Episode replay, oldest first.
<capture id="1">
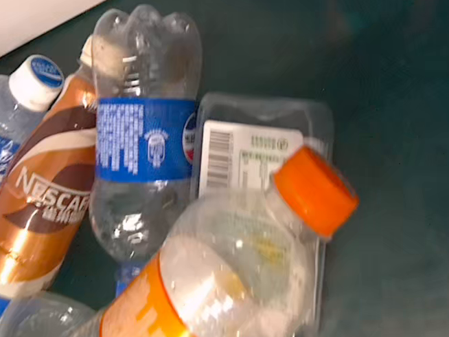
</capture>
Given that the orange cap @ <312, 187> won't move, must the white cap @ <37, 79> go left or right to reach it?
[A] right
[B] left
A
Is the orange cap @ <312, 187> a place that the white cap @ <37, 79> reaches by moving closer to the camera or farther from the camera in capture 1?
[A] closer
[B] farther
A
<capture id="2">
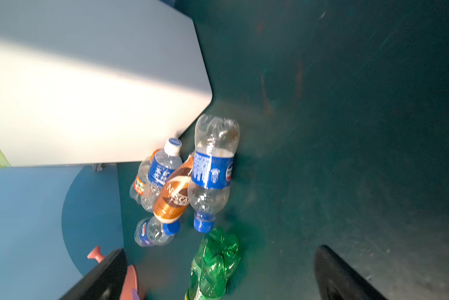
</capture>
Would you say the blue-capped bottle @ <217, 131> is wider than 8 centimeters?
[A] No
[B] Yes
A
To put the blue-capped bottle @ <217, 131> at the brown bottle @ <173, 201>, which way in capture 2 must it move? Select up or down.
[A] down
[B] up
A
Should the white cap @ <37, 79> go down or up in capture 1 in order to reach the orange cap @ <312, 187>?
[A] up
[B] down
B
